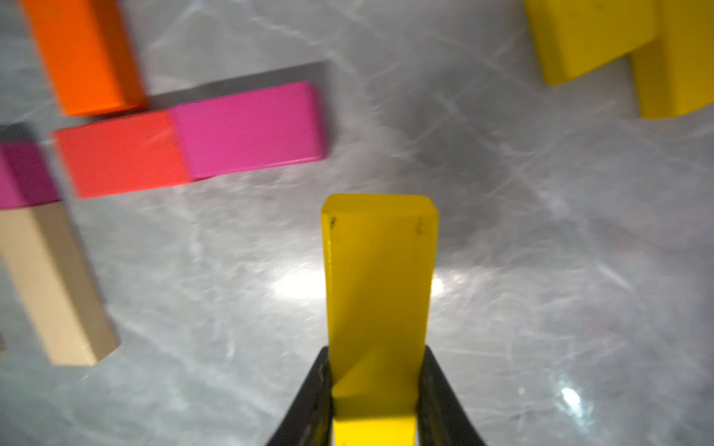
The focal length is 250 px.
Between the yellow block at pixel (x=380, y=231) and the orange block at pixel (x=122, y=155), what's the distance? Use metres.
About 0.125 meters
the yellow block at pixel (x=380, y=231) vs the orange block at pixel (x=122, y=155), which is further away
The orange block
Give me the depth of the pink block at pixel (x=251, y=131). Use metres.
About 0.103 meters
